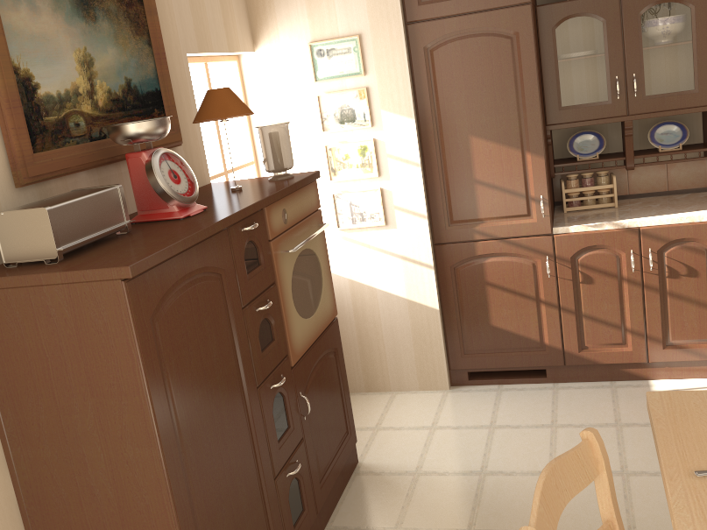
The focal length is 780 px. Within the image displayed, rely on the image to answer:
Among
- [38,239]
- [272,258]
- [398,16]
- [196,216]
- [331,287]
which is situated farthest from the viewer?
[398,16]

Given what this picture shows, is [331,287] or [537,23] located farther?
[537,23]

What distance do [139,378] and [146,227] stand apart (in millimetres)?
635

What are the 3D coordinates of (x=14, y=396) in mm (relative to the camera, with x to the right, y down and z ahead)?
(-889, 344, 2040)

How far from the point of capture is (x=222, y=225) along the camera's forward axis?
233cm

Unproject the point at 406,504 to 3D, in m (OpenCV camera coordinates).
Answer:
(0.22, 0.97, 3.16)

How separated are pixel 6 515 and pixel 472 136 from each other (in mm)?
2665

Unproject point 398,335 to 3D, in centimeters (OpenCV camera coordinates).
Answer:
(24, 38, 419)

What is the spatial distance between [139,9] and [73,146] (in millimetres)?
746

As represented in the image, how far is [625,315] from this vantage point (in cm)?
389

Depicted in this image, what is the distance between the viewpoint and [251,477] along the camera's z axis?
2.46 m

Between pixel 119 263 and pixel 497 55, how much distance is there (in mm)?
2425

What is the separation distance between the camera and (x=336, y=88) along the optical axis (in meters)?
3.92

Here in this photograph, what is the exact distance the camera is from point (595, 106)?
393 centimetres

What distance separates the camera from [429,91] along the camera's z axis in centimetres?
384

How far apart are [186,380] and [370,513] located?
1.34 meters

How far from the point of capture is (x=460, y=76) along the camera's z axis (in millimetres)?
3785

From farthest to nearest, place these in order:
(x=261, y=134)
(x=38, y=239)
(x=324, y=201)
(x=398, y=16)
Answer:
(x=324, y=201) > (x=398, y=16) > (x=261, y=134) > (x=38, y=239)

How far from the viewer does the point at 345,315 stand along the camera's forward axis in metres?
4.24

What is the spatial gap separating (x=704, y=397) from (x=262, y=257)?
56.5 inches

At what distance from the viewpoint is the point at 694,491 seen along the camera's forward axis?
1.61m

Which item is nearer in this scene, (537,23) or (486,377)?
(537,23)

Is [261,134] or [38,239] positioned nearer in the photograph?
[38,239]
